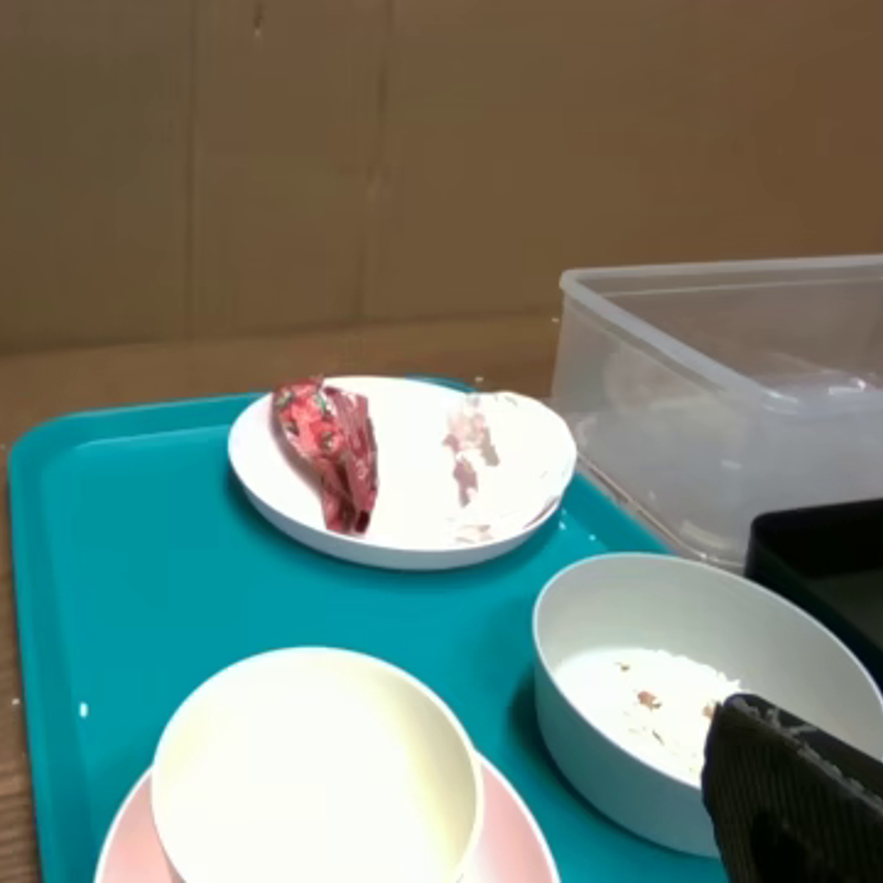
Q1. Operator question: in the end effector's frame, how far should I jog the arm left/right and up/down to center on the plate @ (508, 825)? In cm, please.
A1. Move the gripper 5.2 centimeters to the right and 12.5 centimeters down.

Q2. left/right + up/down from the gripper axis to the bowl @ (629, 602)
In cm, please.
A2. The sideways and vertical offset from the gripper's axis to the bowl @ (629, 602) is 12.8 centimeters to the right and 13.7 centimeters down.

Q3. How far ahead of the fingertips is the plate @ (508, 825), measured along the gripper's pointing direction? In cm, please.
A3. I'd say 8.4 centimeters.

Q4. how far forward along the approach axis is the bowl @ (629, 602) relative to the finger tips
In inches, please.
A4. That'd be 8.0 inches.

